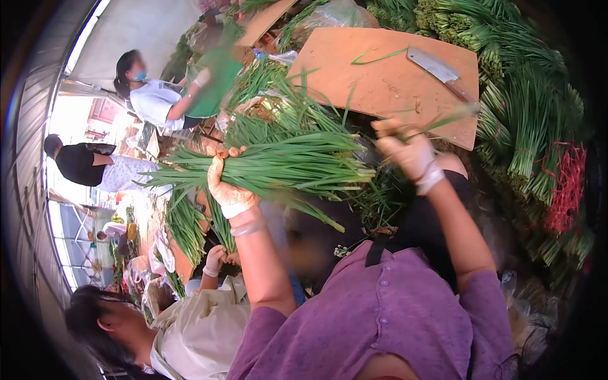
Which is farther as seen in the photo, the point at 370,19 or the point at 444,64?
the point at 370,19

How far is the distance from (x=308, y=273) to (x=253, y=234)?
1.335ft

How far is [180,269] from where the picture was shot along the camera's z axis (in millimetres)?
841

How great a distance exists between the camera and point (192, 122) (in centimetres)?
110.5

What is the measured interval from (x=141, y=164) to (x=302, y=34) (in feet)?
4.818

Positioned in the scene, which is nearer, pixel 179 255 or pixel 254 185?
pixel 254 185

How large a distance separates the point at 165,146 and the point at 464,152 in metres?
2.622

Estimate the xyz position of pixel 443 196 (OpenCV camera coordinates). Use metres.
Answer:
(0.215, 0.018, 0.246)

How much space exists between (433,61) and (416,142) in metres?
0.421

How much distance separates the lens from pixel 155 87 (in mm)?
819

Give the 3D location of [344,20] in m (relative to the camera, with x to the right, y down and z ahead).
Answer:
(0.226, -0.920, 0.784)

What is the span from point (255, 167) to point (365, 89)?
42.5 centimetres

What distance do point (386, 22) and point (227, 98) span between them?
3.749 feet

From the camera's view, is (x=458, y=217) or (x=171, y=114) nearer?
(x=458, y=217)

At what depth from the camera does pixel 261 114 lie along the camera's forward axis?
652 millimetres

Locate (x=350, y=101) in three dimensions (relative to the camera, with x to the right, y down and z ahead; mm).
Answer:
(140, -248, 536)

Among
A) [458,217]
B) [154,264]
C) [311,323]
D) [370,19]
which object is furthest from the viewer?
[154,264]

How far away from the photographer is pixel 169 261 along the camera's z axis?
888 mm

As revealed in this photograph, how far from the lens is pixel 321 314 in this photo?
22.0 centimetres

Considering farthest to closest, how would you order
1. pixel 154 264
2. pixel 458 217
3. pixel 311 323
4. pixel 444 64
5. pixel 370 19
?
pixel 154 264 → pixel 370 19 → pixel 444 64 → pixel 458 217 → pixel 311 323

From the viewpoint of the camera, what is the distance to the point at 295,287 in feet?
2.167

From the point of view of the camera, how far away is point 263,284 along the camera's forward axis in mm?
316

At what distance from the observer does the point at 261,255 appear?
0.326m
